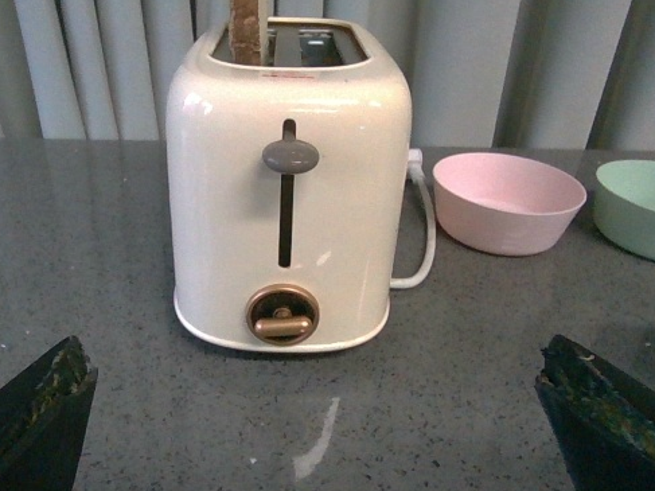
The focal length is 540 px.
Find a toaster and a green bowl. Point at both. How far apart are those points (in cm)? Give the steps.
Toaster: pixel (287, 149), depth ≈ 22.4 cm
Green bowl: pixel (644, 233), depth ≈ 40.8 cm
Gap across the image ≈ 28.7 cm
Depth gap = 40.8 - 22.4 = 18.4 cm
Distance = sqrt(gap across the image^2 + depth gap^2) = sqrt(28.7^2 + 18.4^2) = 34.1 cm
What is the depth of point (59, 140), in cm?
63.9
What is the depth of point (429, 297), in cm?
37.0
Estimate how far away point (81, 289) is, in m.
0.376
